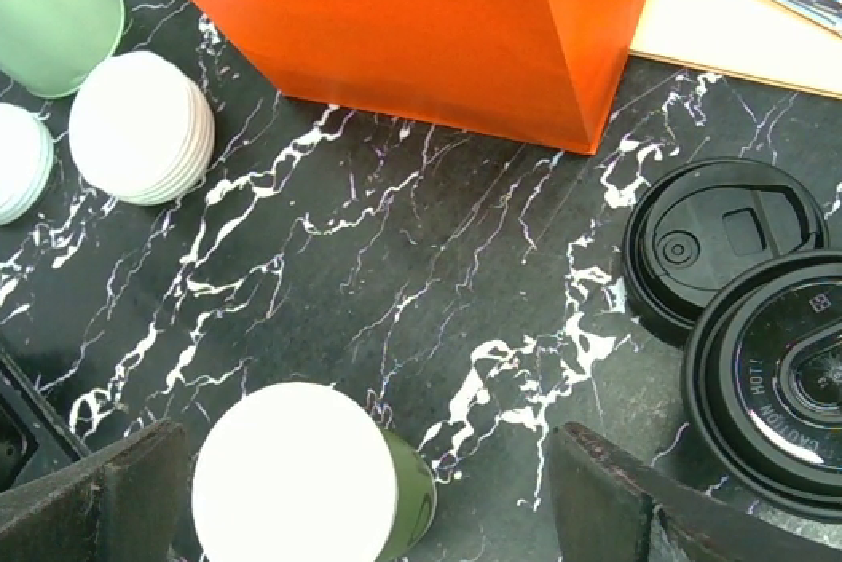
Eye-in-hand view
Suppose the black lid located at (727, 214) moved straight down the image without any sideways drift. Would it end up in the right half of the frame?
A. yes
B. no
A.
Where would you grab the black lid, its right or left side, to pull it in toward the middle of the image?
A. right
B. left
B.
